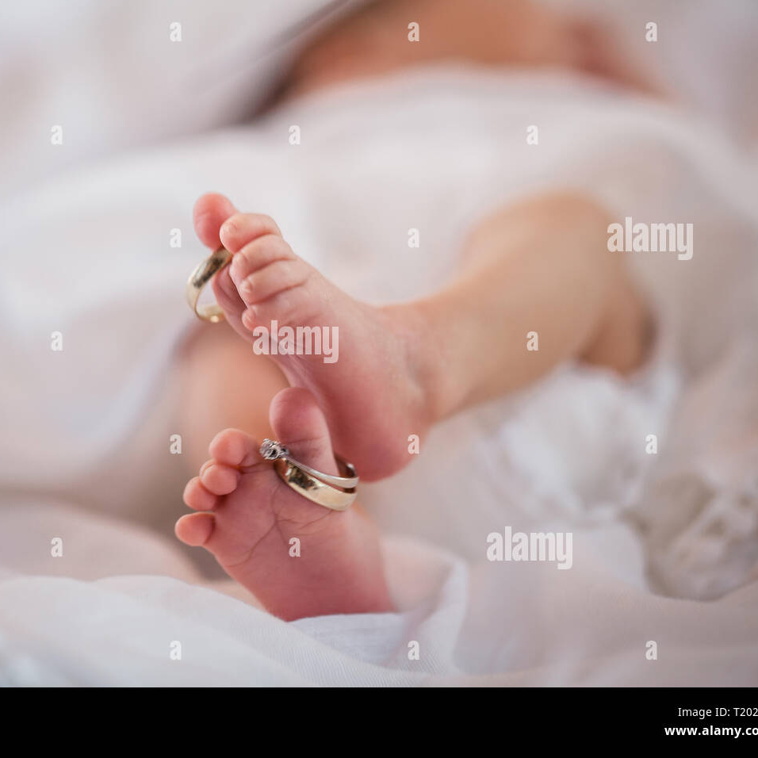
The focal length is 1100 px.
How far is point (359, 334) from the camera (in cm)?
22.9
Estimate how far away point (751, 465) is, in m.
0.288
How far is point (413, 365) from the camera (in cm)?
24.6
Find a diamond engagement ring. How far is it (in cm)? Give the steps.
Position in the image: (313, 477)
Edges: (260, 451), (356, 498)
Size in the image = √((356 - 260)² + (498 - 451)²) = 107 px
Real size ≈ 2.2 cm
Depth = focal length × real size / size in the image = 1100 × 2.2 / 107 = 22.6 cm
